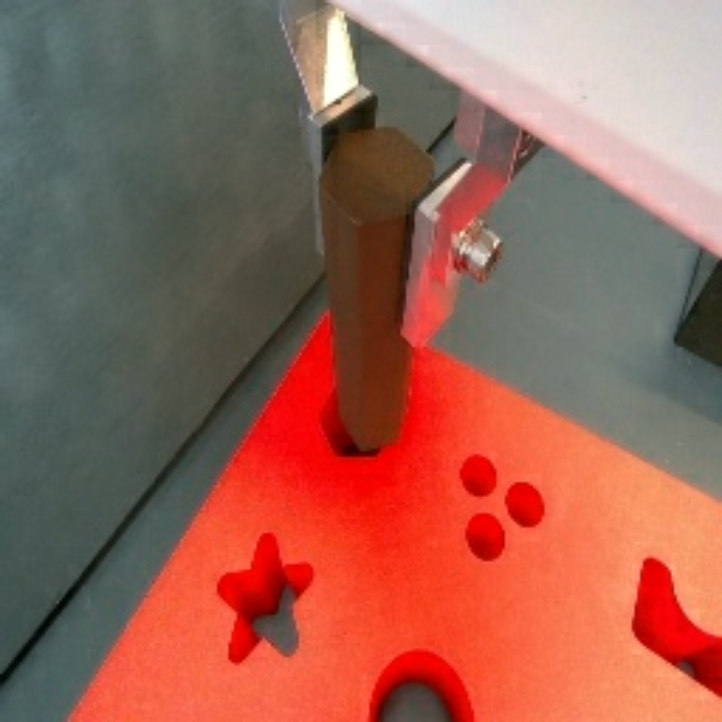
Q1. Need the camera-distance difference: pixel <703, 311> minus pixel <300, 461>. (Unit: centimetres) No need to be exact. Answer in JSON.
A1. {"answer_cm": 5}

Q2. Need the camera-distance difference: pixel <193, 35> minus pixel <325, 478>. (Unit: centimetres) No need to be exact. Answer in JSON.
A2. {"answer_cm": 7}

Q3. Say the depth of pixel <274, 164>. (Unit: centimetres) No need to be exact. Answer in JSON.
A3. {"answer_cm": 29}

Q4. Give me the direct distance from pixel <300, 461> to pixel <193, 35>. (Unit: centimetres) No need to be exact. Answer in JSON.
A4. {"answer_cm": 21}

Q5. Find the depth of pixel <272, 91>. (Unit: centimetres) No need to be exact. Answer in JSON.
A5. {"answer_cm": 29}

Q6. How far off is pixel <274, 164> from pixel <272, 91>? (Unit: centimetres) No need to be exact. Answer in JSON.
A6. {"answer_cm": 4}

